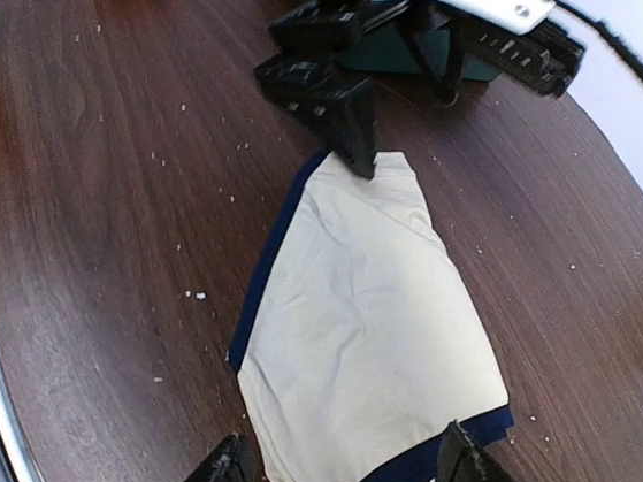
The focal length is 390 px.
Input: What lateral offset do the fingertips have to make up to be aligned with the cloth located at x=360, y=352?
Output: 0.8 cm right.
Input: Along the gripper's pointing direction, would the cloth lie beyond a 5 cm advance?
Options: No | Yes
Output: Yes
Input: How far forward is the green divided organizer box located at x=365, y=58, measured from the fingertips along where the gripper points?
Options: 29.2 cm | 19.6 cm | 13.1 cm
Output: 29.2 cm
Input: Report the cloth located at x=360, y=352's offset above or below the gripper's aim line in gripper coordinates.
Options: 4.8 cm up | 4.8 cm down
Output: 4.8 cm down
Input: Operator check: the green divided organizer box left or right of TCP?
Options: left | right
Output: right
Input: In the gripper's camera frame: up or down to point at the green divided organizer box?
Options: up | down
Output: up
